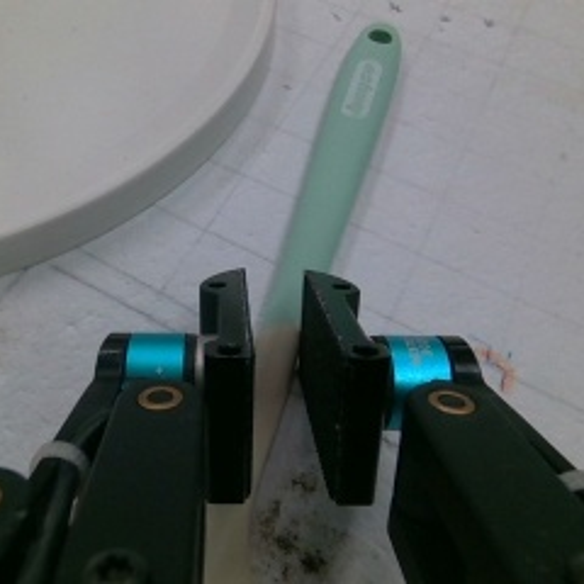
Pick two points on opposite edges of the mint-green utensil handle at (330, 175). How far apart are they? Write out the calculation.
Actual size ≈ 1.4 cm
Opposite edges: (308, 168), (361, 186)
Apparent size = √((361 − 308)² + (186 − 168)²) = 56 px
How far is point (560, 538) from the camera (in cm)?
4.8
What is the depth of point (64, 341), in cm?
11.3
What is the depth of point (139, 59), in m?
0.141
